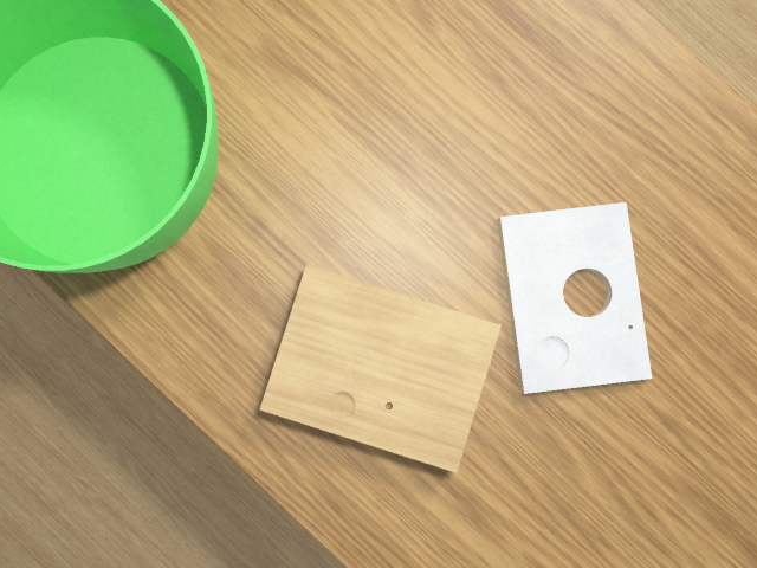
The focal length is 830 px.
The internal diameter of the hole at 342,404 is 2.3 cm.
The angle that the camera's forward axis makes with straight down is 5°.
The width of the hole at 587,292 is 4.5 cm.
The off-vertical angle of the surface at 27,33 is 7°.
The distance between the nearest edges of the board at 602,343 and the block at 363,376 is 1.7 cm.
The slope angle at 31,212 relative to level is 0°.
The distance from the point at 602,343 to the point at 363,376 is 22.2 cm.
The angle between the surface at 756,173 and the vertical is 90°.
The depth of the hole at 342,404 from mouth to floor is 0.4 cm.
